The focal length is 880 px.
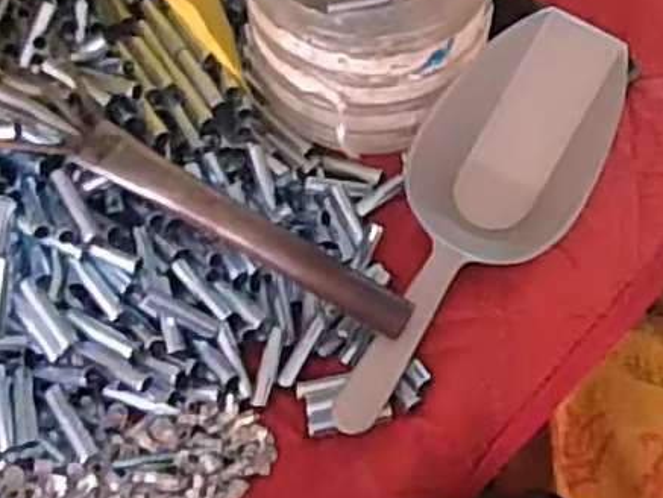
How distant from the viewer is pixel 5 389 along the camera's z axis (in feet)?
1.682

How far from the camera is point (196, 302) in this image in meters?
0.535

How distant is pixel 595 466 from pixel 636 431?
1.86 inches

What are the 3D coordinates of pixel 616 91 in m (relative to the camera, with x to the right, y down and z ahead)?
(0.181, -0.099, 0.542)

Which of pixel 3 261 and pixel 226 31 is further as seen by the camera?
pixel 226 31

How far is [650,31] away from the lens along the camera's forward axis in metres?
0.639

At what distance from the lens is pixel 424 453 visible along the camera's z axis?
0.488 meters

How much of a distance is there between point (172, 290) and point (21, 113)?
0.138 metres

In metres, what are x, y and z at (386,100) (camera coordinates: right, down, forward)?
(0.034, -0.091, 0.535)

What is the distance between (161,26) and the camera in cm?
57.4

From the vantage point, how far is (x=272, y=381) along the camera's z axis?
20.43 inches

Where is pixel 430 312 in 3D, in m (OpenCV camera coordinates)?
(0.058, 0.036, 0.511)

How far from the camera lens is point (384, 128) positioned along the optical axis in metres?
0.563

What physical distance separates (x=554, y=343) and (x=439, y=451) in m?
0.102

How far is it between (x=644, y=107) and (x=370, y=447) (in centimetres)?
30.3

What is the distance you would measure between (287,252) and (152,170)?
9.3cm

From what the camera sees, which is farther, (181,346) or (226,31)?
(226,31)

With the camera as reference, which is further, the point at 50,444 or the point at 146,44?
the point at 146,44

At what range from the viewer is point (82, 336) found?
0.519m

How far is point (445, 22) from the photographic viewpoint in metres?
0.498

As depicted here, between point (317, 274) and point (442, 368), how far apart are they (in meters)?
0.091
